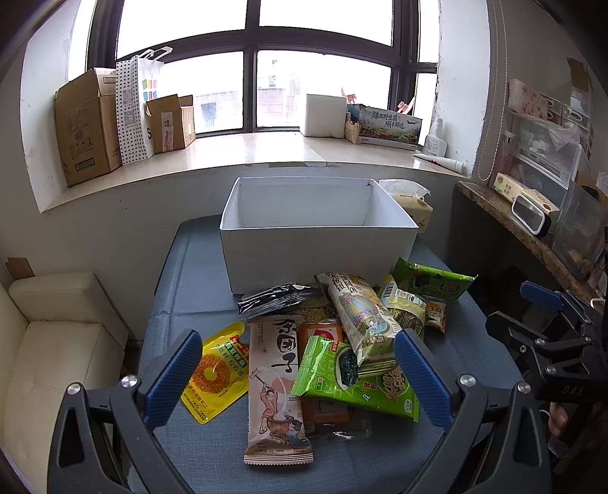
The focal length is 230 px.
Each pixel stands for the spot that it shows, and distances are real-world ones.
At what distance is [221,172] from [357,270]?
375 mm

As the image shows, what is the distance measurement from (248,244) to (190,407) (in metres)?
0.22

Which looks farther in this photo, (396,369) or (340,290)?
(340,290)

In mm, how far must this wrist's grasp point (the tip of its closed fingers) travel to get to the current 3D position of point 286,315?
154

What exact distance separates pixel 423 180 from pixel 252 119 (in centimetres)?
74.5

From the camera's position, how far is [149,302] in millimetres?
682

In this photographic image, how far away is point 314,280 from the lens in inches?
14.39

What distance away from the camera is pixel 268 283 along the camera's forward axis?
1.181 ft

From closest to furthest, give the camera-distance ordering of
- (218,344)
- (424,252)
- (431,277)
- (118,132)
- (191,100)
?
(218,344), (431,277), (424,252), (118,132), (191,100)

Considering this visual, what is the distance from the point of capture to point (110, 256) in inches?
21.28

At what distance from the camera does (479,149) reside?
0.55 metres

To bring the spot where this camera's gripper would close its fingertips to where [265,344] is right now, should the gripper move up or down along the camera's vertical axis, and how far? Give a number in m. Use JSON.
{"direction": "down", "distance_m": 0.059}

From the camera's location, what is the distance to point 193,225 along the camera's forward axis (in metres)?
0.52

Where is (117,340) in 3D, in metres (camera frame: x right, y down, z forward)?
(-0.688, 0.292, 0.648)

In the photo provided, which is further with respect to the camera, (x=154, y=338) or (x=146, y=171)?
(x=146, y=171)

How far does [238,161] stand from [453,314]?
1.842 ft

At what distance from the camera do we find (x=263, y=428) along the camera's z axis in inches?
7.55

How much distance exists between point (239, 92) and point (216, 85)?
11.5cm

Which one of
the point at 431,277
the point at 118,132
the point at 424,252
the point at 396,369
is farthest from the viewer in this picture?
the point at 118,132

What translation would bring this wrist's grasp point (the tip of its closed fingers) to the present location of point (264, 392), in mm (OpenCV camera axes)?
(-38, 102, 89)

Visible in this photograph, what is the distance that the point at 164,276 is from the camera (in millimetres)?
387

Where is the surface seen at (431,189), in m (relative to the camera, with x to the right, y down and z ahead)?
(0.413, -0.232, 0.629)

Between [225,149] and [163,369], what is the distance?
2.312 feet

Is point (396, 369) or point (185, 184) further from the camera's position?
point (185, 184)

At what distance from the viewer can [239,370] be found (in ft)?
0.84

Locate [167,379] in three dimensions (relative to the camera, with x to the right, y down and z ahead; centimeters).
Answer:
(-5.2, 4.5, 7.3)

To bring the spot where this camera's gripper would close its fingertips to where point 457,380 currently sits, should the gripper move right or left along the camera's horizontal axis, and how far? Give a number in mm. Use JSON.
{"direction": "right", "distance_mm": 59}
